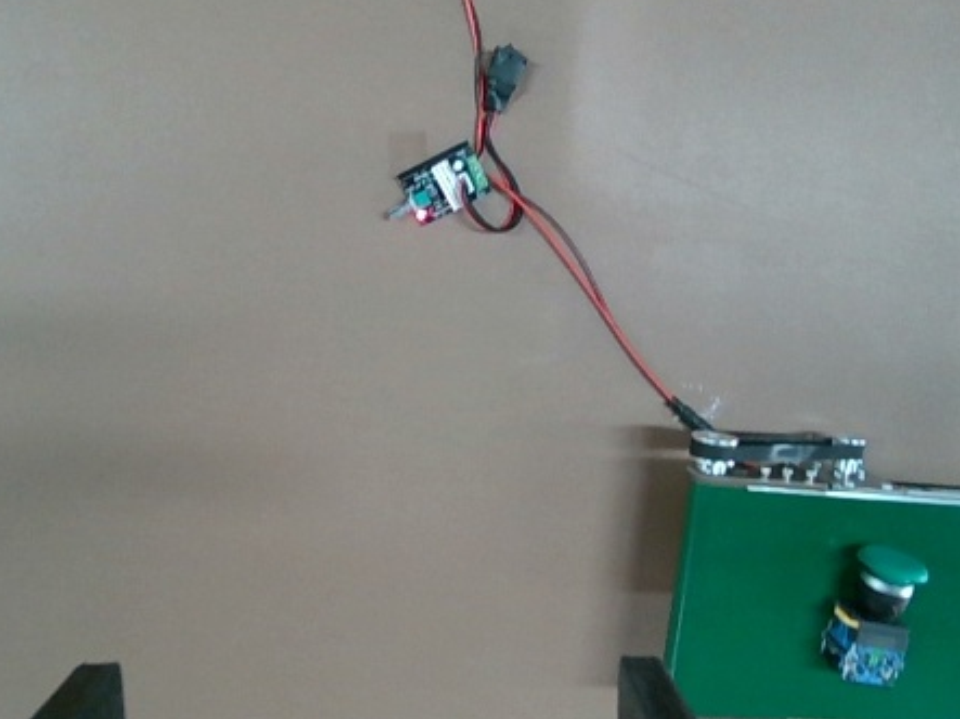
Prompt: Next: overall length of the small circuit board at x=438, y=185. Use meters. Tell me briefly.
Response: 0.064 meters, roughly.

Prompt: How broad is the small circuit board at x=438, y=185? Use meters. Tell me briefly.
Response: It's about 0.034 meters across.

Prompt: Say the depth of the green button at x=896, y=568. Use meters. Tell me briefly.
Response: The green button at x=896, y=568 sits about 0.503 meters away.

